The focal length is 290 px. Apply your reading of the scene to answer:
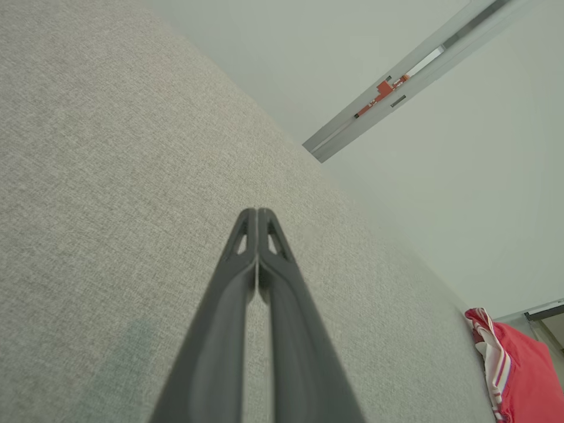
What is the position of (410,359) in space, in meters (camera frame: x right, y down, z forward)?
(0.137, 0.159, 0.325)

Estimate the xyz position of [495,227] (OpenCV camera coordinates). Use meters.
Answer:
(0.595, 0.044, 0.862)

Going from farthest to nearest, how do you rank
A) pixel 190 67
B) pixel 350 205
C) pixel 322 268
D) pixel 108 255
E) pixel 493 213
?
pixel 493 213 → pixel 350 205 → pixel 190 67 → pixel 322 268 → pixel 108 255

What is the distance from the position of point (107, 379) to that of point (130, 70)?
0.788ft

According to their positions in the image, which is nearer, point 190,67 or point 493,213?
point 190,67

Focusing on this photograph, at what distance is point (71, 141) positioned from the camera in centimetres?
16.6

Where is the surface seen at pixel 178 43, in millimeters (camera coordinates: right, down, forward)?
(-128, -210, 334)

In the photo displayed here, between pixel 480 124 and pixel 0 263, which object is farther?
pixel 480 124

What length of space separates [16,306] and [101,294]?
0.120 feet

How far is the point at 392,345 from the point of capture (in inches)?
12.30

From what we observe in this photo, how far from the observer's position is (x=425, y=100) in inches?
26.14

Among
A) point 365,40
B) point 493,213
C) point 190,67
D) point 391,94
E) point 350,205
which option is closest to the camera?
point 190,67

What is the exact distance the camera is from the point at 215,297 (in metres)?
0.067

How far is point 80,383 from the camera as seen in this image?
0.121 m

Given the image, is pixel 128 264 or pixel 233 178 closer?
pixel 128 264

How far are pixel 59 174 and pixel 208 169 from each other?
0.371 feet

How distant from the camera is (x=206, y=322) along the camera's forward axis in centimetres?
6.1

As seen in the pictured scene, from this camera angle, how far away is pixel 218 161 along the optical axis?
25.7 cm

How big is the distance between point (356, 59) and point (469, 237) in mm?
618

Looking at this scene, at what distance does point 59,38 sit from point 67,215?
0.161 metres

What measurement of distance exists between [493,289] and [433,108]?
0.699 meters

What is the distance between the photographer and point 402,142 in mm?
732

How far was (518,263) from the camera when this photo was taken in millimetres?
935
